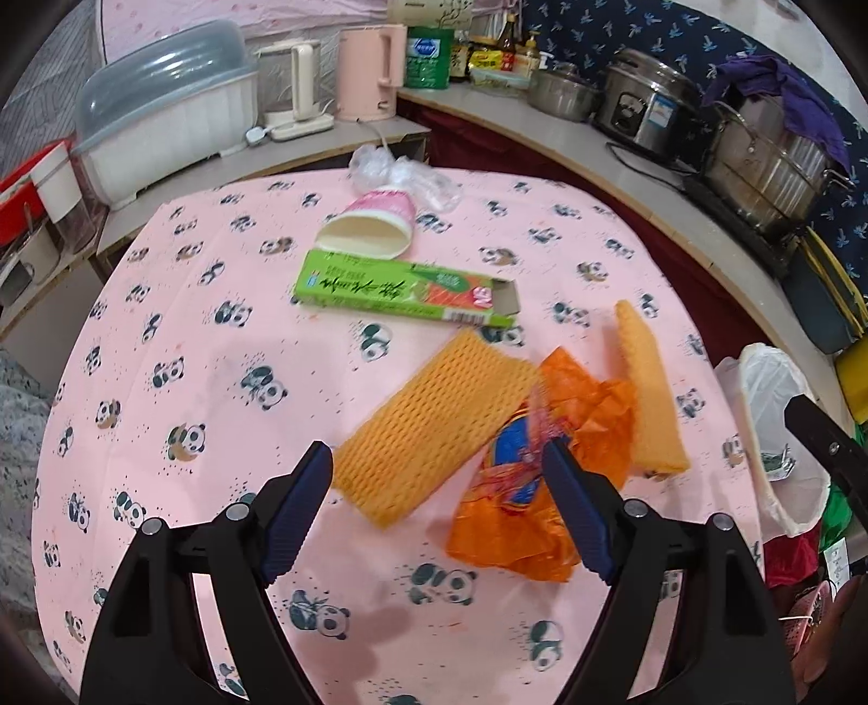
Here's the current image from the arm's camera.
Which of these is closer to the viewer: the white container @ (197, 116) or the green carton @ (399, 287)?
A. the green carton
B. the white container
A. the green carton
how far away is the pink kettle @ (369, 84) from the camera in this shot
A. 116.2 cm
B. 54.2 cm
B. 54.2 cm
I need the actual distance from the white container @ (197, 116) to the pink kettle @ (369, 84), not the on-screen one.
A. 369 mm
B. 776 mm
A. 369 mm
